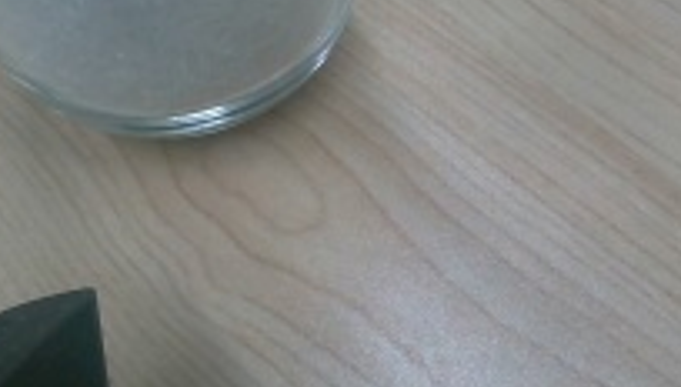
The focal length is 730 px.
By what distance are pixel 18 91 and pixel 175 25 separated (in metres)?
0.058

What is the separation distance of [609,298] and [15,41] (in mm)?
120

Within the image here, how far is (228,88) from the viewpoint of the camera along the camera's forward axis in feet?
0.483

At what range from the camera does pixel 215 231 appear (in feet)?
0.485

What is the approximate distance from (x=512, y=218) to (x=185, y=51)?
0.070 metres

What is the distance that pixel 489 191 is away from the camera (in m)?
0.149

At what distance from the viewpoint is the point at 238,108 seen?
15.2 cm

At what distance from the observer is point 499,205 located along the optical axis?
0.484ft

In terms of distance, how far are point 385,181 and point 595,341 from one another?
0.053 meters

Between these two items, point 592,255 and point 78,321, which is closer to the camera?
point 78,321

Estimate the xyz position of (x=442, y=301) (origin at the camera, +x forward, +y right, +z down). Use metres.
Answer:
(0.136, 0.020, 0.021)

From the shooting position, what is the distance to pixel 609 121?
15.7 centimetres

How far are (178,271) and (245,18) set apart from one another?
0.049 metres

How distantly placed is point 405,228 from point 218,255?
37 mm

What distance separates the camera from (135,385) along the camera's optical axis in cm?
13.2

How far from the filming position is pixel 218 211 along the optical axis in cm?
15.0

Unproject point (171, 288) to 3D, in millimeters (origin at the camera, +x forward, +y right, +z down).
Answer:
(142, -32, 19)

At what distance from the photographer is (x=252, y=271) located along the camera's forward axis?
0.142 metres

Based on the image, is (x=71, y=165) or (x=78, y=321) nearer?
(x=78, y=321)

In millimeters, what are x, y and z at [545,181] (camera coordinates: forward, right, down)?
(150, 43, -2)

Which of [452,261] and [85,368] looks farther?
[452,261]
